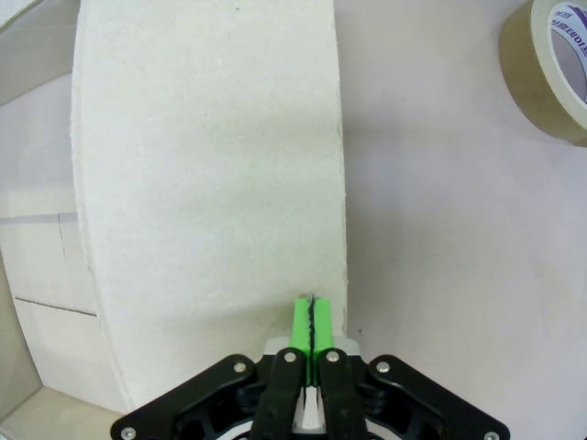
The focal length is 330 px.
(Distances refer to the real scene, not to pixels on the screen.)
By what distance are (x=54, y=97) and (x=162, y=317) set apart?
234mm

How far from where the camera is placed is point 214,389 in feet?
0.285

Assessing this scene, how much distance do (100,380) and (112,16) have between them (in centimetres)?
32.5

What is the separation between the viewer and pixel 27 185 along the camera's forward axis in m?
0.240

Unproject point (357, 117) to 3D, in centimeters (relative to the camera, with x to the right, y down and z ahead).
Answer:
(4.1, -7.2, 20.2)

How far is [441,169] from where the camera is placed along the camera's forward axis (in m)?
0.202

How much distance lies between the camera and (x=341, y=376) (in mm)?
88

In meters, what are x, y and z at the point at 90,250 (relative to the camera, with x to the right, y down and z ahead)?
(-0.095, 0.011, 0.133)

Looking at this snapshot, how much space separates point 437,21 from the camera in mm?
181

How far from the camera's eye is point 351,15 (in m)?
0.188

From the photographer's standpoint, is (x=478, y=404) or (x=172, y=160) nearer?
(x=172, y=160)

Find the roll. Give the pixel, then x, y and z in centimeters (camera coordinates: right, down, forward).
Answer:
(550,72), at (15.5, -9.3, 13.7)

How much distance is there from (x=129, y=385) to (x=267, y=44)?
0.180 metres

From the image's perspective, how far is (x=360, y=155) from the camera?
207 mm

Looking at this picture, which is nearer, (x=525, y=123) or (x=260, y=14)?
(x=260, y=14)

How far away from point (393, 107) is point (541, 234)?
14.9cm

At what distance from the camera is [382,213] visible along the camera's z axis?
212 millimetres
